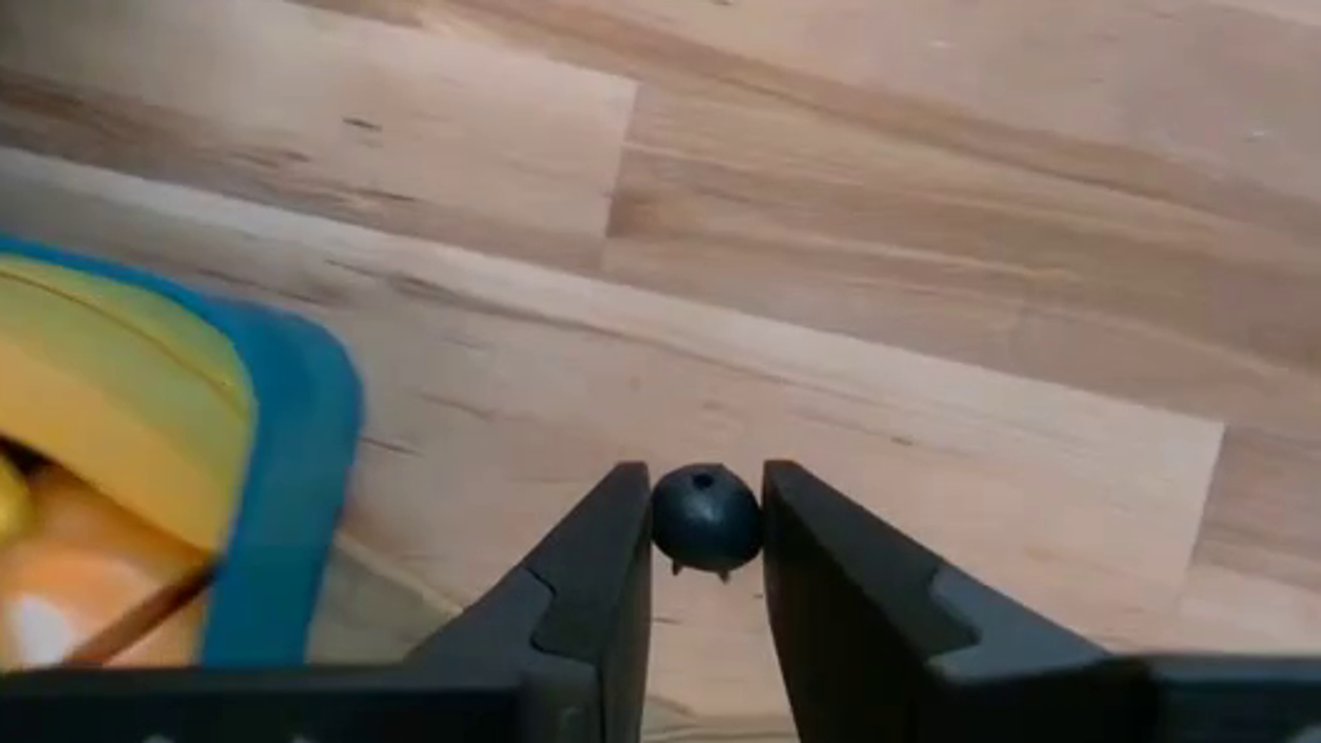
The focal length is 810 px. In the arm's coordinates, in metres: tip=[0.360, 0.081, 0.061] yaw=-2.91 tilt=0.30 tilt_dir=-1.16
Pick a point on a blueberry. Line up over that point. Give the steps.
Blueberry: pixel (704, 504)
Spot straight below the gripper: (718, 495)
Gap right in the image ≈ -0.002 m
Gap up in the image ≈ 0.001 m
Image right, in the arm's axes = (cos(yaw), sin(yaw)) = (cos(-2.91), sin(-2.91)) = (-0.973, -0.230)
Image up, in the arm's axes = (-sin(yaw), cos(yaw)) = (0.230, -0.973)
Move = gap right * image right + gap up * image up = -0.002 * (-0.973, -0.230) + 0.001 * (0.230, -0.973) = (0.002, -0.001) m
Target = tip + move = (0.360, 0.081) + (0.002, -0.001) = (0.362, 0.080) m
Length of the move = sqrt(0.002^2 + (-0.001)^2) = 0.002 m
Lined up already (within 0.02 m)? 0.002 < 0.02, so yes
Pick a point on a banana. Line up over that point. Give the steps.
Banana: pixel (26, 343)
Spot straight below the gripper: (718, 495)
Gap right in the image ≈ -0.122 m
Gap up in the image ≈ 0.018 m
Image right, in the arm's axes = (cos(yaw), sin(yaw)) = (cos(-2.91), sin(-2.91)) = (-0.973, -0.230)
Image up, in the arm's axes = (-sin(yaw), cos(yaw)) = (0.230, -0.973)
Move = gap right * image right + gap up * image up = -0.122 * (-0.973, -0.230) + 0.018 * (0.230, -0.973) = (0.123, 0.011) m
Target = tip + move = (0.360, 0.081) + (0.123, 0.011) = (0.483, 0.092) m
Length of the move = sqrt(0.123^2 + 0.011^2) = 0.123 m
Lined up already (within 0.02 m)? 0.123 >= 0.02, so no
